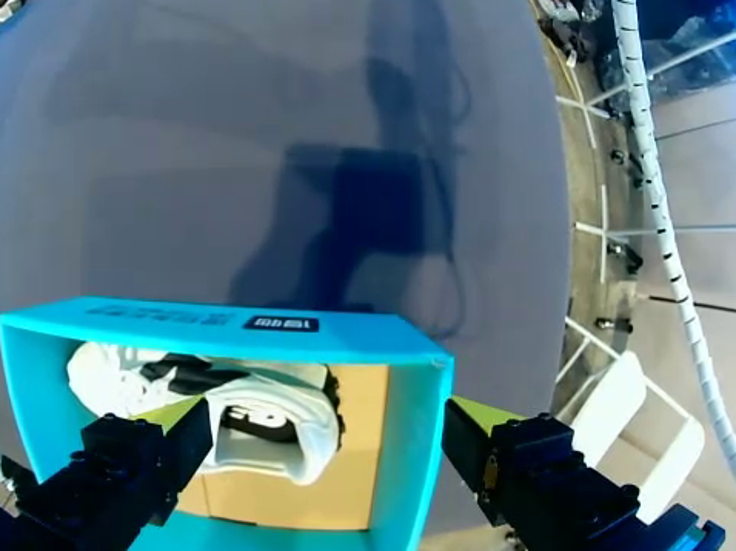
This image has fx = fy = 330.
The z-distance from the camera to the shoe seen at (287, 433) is 10in.
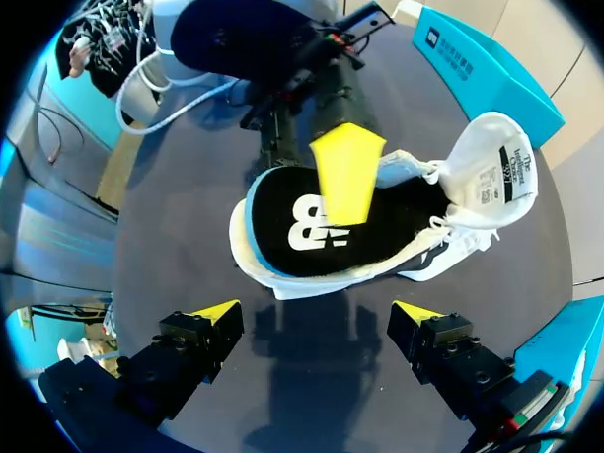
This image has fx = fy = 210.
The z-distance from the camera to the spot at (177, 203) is 10in.
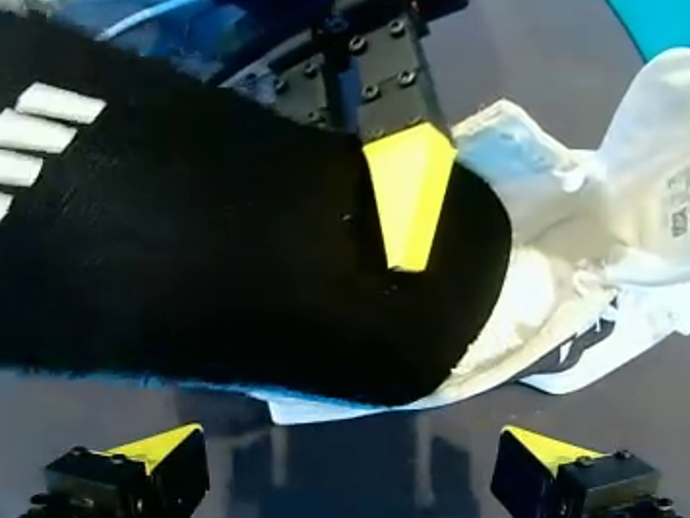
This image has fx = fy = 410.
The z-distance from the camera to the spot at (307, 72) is 5in.
